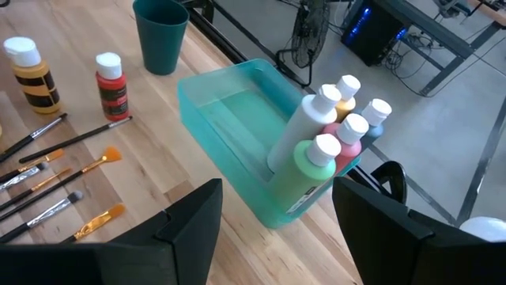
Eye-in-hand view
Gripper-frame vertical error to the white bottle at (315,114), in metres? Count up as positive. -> -0.022
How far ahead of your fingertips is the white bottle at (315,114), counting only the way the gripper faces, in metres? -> 0.208
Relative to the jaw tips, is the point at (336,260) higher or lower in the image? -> lower
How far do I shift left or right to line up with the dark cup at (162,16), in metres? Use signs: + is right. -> -0.173
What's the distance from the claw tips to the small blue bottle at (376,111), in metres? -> 0.248
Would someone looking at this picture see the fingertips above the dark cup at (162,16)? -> no
